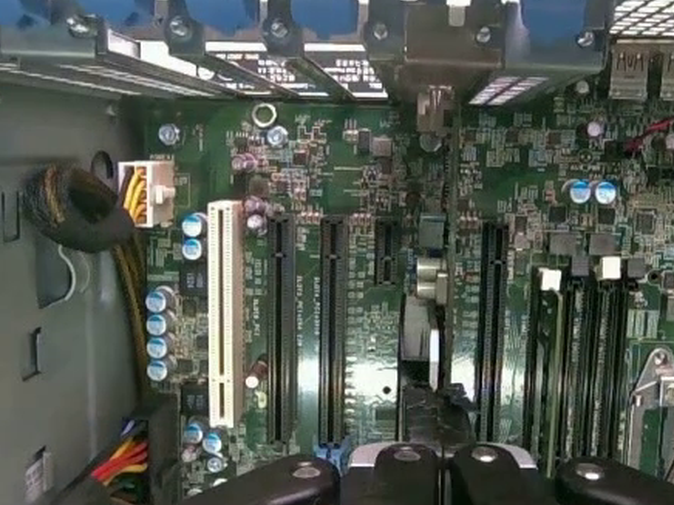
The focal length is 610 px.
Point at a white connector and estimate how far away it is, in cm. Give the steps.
Position in the image: (161, 193)
Endpoints: (146, 161), (146, 227)
Size in pixels = 227 - 161 = 66 px
True size: about 2.3 cm
Distance = focal length * true size / size in pixels = 610 * 2.3 / 66 = 21.3 cm
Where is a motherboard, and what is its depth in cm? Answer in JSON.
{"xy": [620, 298], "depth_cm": 23.3}
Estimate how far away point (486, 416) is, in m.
0.237
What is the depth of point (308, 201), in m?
0.234
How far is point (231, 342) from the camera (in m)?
0.228
